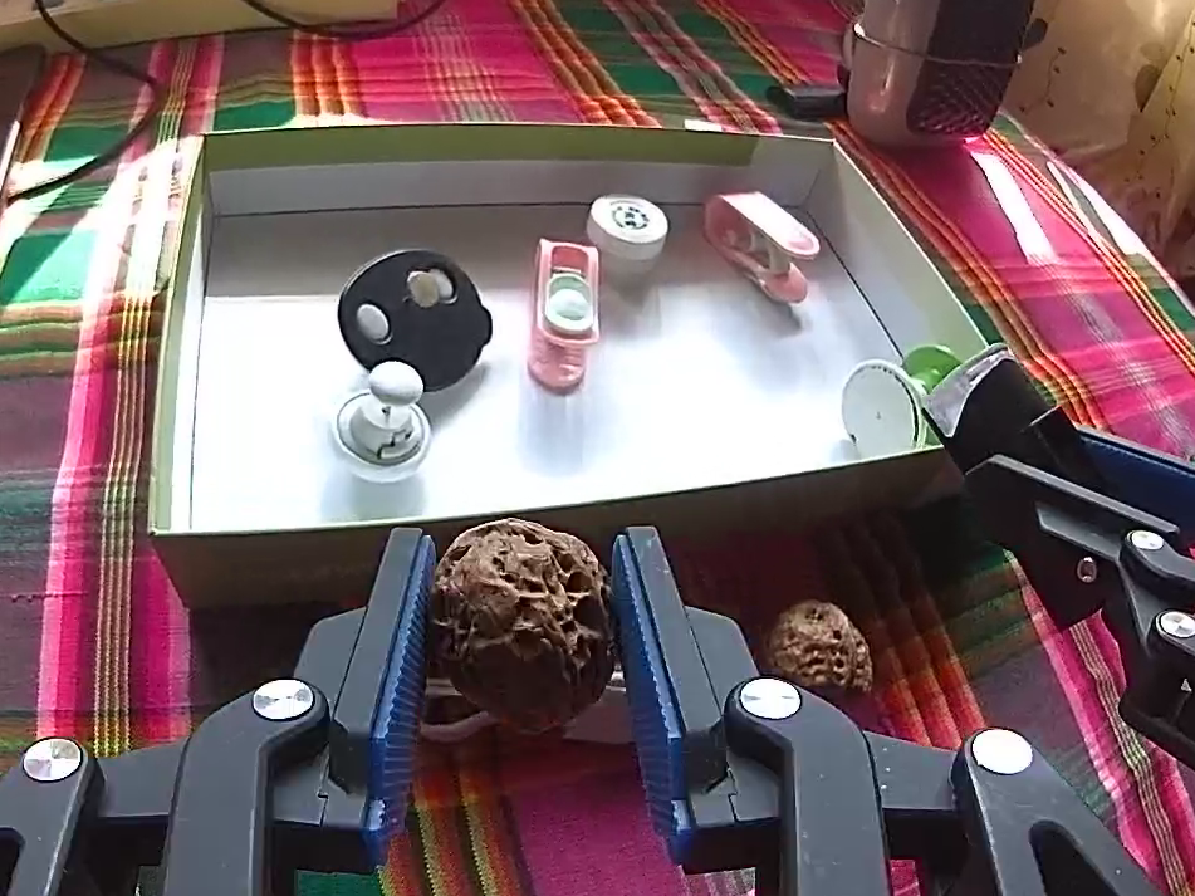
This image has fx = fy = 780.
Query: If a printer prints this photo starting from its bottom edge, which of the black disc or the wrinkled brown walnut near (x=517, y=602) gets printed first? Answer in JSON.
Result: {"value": "the wrinkled brown walnut"}
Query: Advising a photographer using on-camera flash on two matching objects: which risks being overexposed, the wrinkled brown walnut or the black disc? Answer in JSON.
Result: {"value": "the wrinkled brown walnut"}
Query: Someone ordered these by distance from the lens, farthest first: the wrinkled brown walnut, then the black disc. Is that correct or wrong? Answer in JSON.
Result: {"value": "wrong"}
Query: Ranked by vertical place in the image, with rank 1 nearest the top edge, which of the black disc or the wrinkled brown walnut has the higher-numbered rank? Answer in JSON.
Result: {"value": "the wrinkled brown walnut"}
